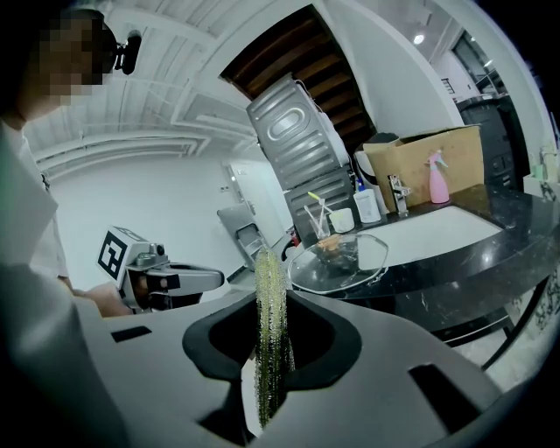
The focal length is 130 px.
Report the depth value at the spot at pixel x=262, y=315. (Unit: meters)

The camera sees the spot at pixel x=262, y=315 at a depth of 0.076 meters.

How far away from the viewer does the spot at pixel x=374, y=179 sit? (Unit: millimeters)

The camera is separated from the spot at pixel x=374, y=179 by 1194 millimeters.

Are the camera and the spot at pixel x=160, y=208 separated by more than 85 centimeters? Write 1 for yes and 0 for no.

1

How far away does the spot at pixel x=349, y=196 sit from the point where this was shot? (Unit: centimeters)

The estimated depth of the spot at pixel x=349, y=196 from the camera is 82.3 centimeters.

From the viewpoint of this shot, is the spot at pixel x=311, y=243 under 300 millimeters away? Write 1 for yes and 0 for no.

0

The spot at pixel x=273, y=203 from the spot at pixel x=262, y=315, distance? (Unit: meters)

The direct distance between the spot at pixel x=273, y=203 and the spot at pixel x=262, y=315 works out to 3.347 meters.

